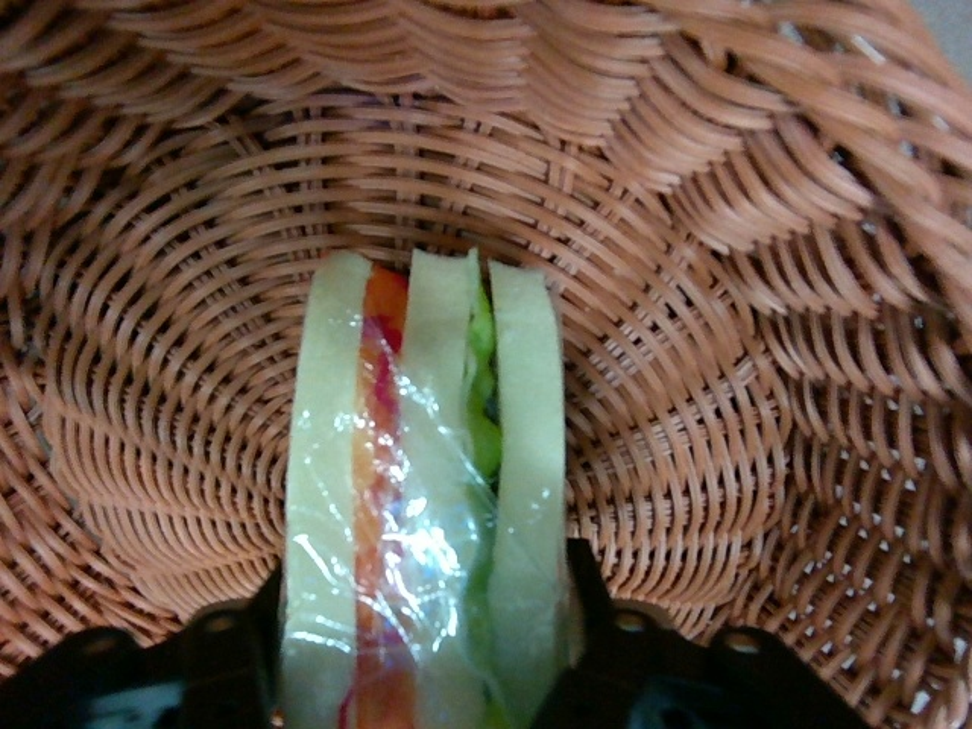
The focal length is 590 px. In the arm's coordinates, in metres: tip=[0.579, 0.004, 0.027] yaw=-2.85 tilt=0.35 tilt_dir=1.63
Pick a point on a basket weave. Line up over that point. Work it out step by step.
Basket weave: pixel (729, 350)
Going straight down, the gripper lands at: (452, 527)
Error right in the picture ≈ 0.070 m
Error up in the picture ≈ 0.062 m
Picture right, in the arm's axes = (cos(yaw), sin(yaw)) = (cos(-2.85), sin(-2.85)) = (-0.958, -0.287)
Picture up, in the arm's axes = (-sin(yaw), cos(yaw)) = (0.287, -0.958)
Move = error right · picture right + error up · picture up = 0.070 · (-0.958, -0.287) + 0.062 · (0.287, -0.958) = (-0.049, -0.079) m
Goal = tip + move = (0.579, 0.004) + (-0.049, -0.079) = (0.530, -0.075) m
Length of the move = √((-0.049)² + (-0.079)²) = 0.093 m
Already lined up (within 0.02 m)? 0.093 ≥ 0.02, so no
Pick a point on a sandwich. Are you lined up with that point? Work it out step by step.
Sandwich: pixel (418, 456)
Going straight down, the gripper lands at: (452, 527)
Error right in the picture ≈ 0.002 m
Error up in the picture ≈ 0.059 m
Picture right, in the arm's axes = (cos(yaw), sin(yaw)) = (cos(-2.85), sin(-2.85)) = (-0.958, -0.287)
Picture up, in the arm's axes = (-sin(yaw), cos(yaw)) = (0.287, -0.958)
Move = error right · picture right + error up · picture up = 0.002 · (-0.958, -0.287) + 0.059 · (0.287, -0.958) = (0.015, -0.057) m
Goal = tip + move = (0.579, 0.004) + (0.015, -0.057) = (0.594, -0.053) m
Length of the move = √(0.015² + (-0.057)²) = 0.059 m
Lined up (within 0.02 m)? 0.059 ≥ 0.02, so no
